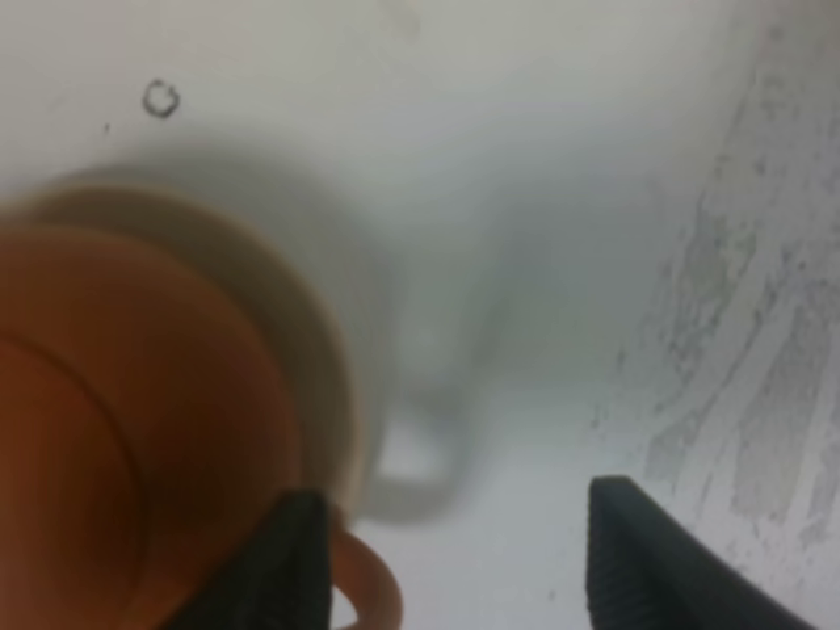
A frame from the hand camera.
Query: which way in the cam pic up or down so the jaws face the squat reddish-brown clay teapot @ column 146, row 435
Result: up
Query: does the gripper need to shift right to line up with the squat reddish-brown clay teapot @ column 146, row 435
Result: nope
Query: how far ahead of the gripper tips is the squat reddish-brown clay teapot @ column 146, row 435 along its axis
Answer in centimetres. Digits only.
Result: 0.8
